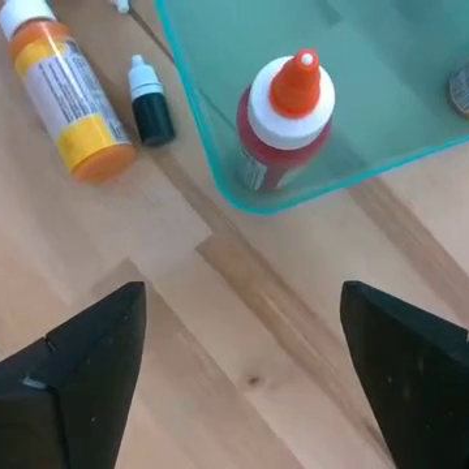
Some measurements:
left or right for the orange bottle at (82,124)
Left, that's it.

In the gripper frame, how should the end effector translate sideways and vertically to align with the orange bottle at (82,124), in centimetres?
Move 7.3 cm left and 3.3 cm up.

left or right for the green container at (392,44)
Right, that's it.

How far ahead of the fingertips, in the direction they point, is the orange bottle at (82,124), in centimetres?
11.1 cm in the pointing direction.

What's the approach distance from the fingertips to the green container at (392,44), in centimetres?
Around 15.7 cm to go.

